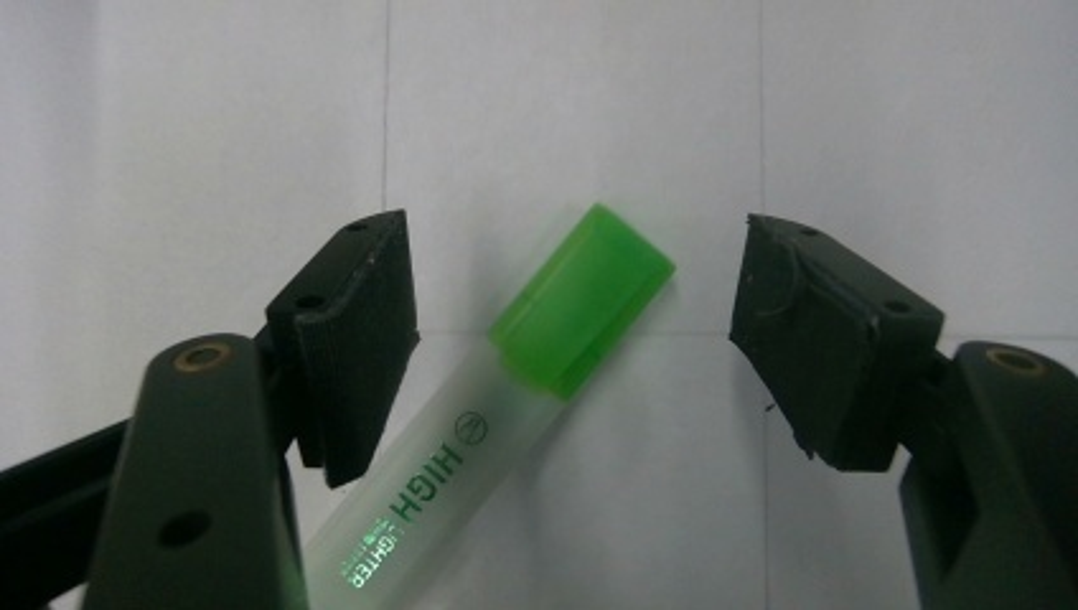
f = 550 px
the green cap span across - 2 cm.
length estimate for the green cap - 4 cm.
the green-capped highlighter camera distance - 12 cm.
